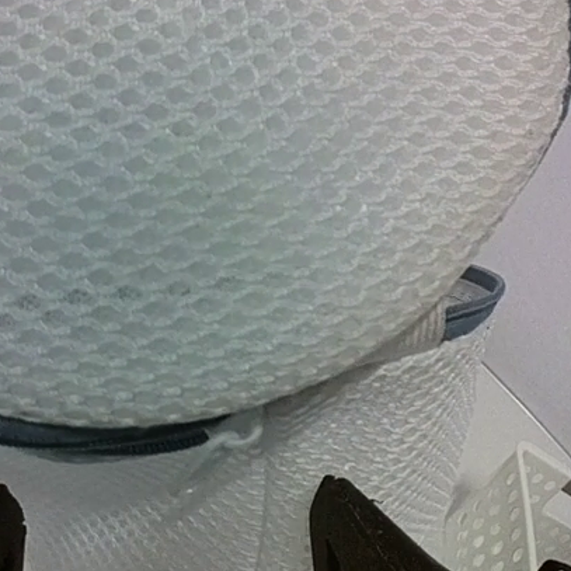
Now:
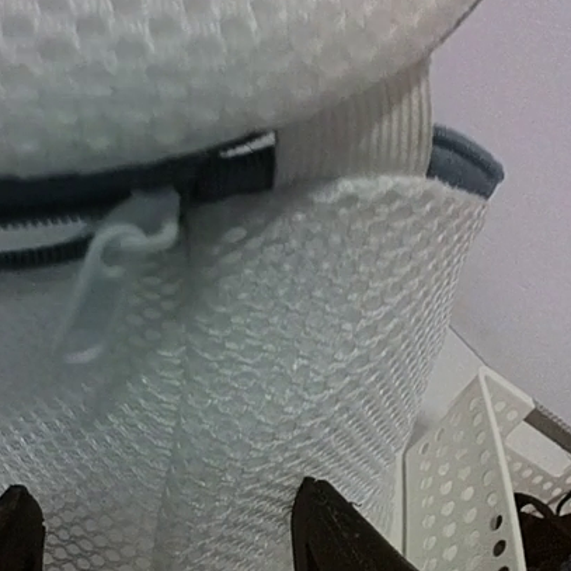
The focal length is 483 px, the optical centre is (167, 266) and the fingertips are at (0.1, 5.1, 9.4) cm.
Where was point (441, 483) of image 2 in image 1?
[474, 537]
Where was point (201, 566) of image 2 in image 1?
out of view
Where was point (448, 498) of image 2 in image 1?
[479, 551]
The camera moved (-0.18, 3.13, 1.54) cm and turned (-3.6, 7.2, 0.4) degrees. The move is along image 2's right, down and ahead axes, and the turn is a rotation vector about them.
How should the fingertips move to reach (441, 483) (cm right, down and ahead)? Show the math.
In image 1: (474, 537)
Lens distortion: too large to triangulate
Estimated depth ~ 22.8 cm
Right of the camera ~ 15.7 cm
Down from the camera ~ 12.5 cm
Offset = (right, down, depth) - fingertips = (15.7, 12.5, 22.8) - (0.1, 5.1, 9.4) = (15.6, 7.4, 13.4) cm
Would the fingertips close on that exact spot? no
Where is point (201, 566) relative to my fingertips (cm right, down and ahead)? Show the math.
In image 1: out of view, so can't triangulate
Estimated depth ~ 8.7 cm
Right of the camera ~ 0.7 cm
Down from the camera ~ 6.2 cm
Offset = (right, down, depth) - fingertips = (0.7, 6.2, 8.7) - (0.1, 5.1, 9.4) = (0.6, 1.1, -0.7) cm
Would the fingertips close on that exact spot? yes
